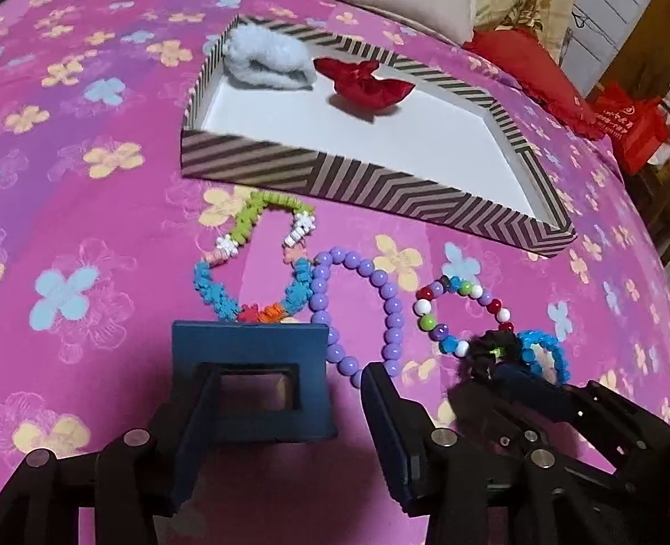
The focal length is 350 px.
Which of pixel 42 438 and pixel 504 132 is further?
pixel 504 132

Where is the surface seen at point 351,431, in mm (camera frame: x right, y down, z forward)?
(9, 75, 153)

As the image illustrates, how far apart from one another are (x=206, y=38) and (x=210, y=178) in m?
0.237

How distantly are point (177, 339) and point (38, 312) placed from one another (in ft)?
0.280

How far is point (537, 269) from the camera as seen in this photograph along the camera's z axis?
0.907 feet

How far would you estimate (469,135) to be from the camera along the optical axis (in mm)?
357

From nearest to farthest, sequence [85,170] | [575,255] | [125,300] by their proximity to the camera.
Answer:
[125,300] < [85,170] < [575,255]

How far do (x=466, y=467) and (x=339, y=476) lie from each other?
0.091 meters

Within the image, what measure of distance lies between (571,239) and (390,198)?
0.617 feet

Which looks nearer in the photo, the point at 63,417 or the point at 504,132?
the point at 63,417

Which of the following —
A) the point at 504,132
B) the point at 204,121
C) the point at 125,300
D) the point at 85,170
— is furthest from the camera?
the point at 504,132

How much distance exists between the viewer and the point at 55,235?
14.7 centimetres

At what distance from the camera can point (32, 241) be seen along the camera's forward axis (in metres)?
0.139

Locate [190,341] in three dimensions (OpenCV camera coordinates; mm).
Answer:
(-54, 26, 122)

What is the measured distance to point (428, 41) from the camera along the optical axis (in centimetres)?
54.8

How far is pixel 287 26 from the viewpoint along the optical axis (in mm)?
300

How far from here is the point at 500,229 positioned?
9.93 inches

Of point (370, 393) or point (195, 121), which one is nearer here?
point (370, 393)

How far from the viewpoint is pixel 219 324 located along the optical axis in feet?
0.417

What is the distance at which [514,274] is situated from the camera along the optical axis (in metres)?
0.258

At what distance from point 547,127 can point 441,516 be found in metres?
0.722

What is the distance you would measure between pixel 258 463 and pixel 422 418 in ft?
0.268

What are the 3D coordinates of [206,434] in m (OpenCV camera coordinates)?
(-0.037, 0.048, 0.089)
